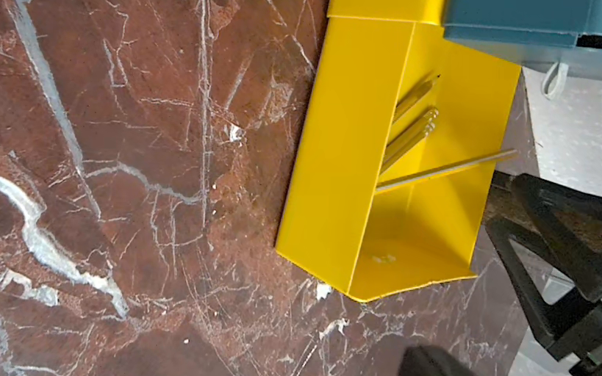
The spot at pixel <206, 62> — depth? (Unit: inches) Round it. -> The distance from the camera to the spot at pixel <206, 62> is 11 inches.
Please tell me the depth of the spot at pixel <86, 351> as seen from the camera. (Unit: inches) Round it. -> The spot at pixel <86, 351> has a depth from the camera of 10 inches.
How much extra depth does the spot at pixel <488, 311> have over the spot at pixel <44, 78>? (Unit: inches) Round it. -> Taking the spot at pixel <44, 78> as the reference, the spot at pixel <488, 311> is farther away by 23 inches.
Check: the spot at pixel <144, 241> nearer than 20 inches to camera? -> Yes
Find the distance between the spot at pixel <115, 228> and the camera. (Unit: inches) Round it. -> The camera is separated from the spot at pixel <115, 228> by 10 inches.
So how far away from us is the spot at pixel <153, 346> in this picture? (Unit: inches) Round it. -> The spot at pixel <153, 346> is at a depth of 12 inches.
Now find how far the spot at pixel <488, 311> is from the spot at pixel <144, 241>. (Unit: inches) Round it. -> A straight line from the spot at pixel <144, 241> to the spot at pixel <488, 311> would be 24 inches long.
